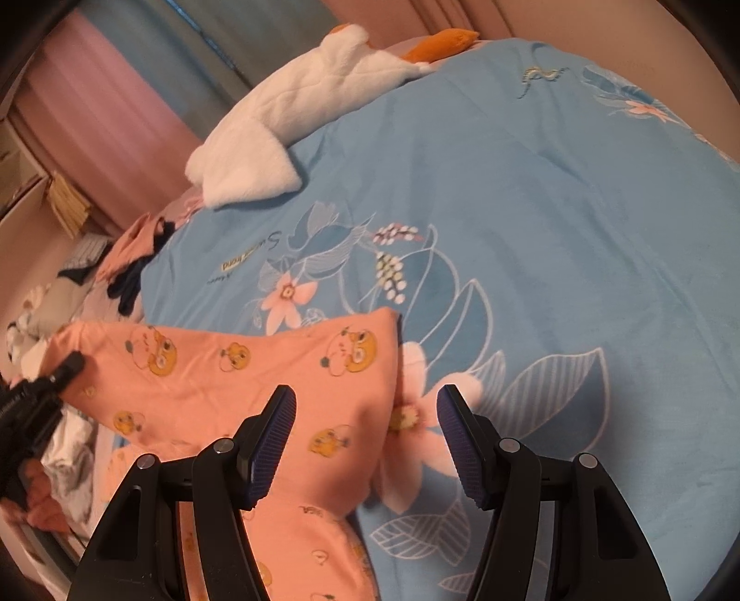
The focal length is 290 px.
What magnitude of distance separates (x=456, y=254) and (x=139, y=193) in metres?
1.709

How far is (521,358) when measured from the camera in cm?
15.1

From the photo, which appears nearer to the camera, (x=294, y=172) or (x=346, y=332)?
(x=346, y=332)

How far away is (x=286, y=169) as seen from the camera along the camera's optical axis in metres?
0.410

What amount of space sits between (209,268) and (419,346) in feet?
1.562

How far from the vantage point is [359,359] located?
0.633 ft

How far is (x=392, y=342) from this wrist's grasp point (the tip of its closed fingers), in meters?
0.066

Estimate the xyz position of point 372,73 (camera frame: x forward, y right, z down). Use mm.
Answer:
(378, 6, -445)

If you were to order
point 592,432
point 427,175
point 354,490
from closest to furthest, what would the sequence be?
1. point 592,432
2. point 354,490
3. point 427,175

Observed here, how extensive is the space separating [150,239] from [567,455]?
968mm

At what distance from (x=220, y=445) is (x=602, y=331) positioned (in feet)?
0.644

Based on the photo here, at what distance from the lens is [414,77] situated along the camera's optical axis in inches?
15.49

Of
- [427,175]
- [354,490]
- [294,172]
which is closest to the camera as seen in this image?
[354,490]

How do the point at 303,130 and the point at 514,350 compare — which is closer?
the point at 514,350

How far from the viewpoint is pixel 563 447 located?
112mm

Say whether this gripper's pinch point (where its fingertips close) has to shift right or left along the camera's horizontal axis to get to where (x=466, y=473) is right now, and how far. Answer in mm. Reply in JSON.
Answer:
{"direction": "right", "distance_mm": 30}

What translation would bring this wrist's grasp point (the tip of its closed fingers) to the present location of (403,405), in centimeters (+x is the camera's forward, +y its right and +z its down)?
(4.4, 2.1, 1.9)

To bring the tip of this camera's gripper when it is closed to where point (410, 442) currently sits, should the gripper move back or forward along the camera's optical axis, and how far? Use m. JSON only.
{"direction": "forward", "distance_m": 0.029}

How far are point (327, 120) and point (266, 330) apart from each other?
0.396 meters

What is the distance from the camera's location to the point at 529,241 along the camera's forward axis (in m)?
0.187

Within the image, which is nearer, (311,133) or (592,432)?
(592,432)

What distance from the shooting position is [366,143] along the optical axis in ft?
1.208

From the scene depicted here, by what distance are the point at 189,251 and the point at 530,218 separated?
655 millimetres

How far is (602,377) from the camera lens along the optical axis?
0.383ft

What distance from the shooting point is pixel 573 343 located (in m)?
0.136

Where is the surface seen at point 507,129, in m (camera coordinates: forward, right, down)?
(0.255, 0.164, -0.223)

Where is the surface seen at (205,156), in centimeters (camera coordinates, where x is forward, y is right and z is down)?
(48.8, -36.8, -36.2)
